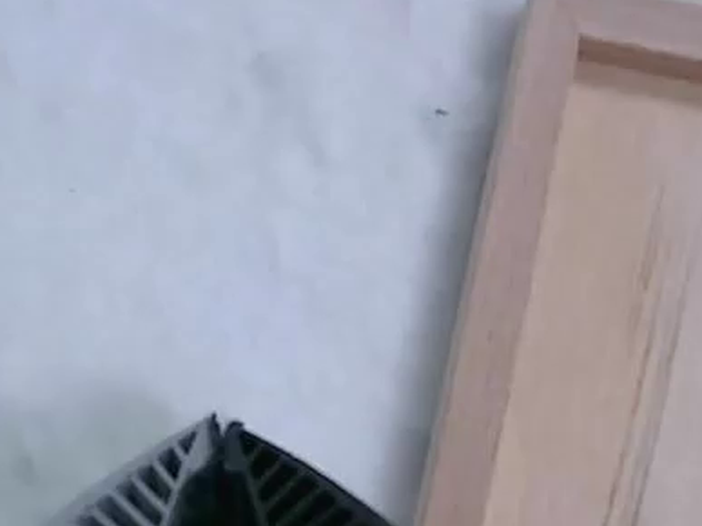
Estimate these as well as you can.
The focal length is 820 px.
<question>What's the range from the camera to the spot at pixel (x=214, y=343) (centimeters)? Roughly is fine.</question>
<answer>14 centimeters</answer>
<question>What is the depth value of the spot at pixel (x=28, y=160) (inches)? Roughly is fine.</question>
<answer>6 inches</answer>
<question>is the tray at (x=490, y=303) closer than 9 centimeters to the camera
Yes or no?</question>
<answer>no</answer>
